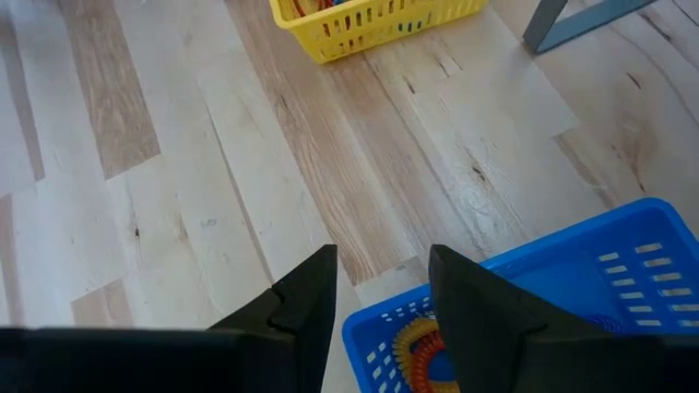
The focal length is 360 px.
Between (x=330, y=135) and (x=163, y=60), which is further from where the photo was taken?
(x=163, y=60)

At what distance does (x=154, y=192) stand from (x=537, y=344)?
0.26 metres

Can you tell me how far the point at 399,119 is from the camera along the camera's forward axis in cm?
24.1

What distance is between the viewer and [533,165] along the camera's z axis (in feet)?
0.73

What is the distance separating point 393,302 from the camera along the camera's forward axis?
0.16 m

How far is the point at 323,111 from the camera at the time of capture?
250mm

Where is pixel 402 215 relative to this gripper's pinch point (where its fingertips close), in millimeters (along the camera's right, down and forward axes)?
(22, -8, 115)

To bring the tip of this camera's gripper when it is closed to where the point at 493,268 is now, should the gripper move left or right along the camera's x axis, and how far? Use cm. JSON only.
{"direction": "right", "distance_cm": 5.1}

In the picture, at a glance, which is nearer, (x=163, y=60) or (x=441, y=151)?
(x=441, y=151)

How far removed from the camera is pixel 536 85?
0.771 feet

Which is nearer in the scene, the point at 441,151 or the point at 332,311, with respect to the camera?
the point at 332,311

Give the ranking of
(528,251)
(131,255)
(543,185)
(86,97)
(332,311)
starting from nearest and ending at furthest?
(332,311)
(528,251)
(543,185)
(131,255)
(86,97)

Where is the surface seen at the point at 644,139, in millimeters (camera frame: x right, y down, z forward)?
(181, -37, 217)

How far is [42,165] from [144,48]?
12.0 centimetres

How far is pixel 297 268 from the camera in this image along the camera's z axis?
8.6cm

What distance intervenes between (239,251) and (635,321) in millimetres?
229

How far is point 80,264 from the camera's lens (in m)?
0.24

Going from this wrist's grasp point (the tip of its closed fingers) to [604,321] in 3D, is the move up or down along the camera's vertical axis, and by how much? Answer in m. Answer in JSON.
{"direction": "down", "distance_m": 0.048}

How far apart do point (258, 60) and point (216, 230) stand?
132 millimetres

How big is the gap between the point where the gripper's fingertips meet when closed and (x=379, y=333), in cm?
9.5

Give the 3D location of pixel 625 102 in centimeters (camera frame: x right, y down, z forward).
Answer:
(17.5, -6.2, 22.4)

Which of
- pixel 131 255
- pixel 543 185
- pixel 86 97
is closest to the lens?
pixel 543 185

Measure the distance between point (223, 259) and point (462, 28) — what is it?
231 millimetres

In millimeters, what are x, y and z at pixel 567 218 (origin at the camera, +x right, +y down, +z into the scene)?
(129, 12, 210)

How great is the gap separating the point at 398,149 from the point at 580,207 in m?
0.12

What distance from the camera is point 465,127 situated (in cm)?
23.4

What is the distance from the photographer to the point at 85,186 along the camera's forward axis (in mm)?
260
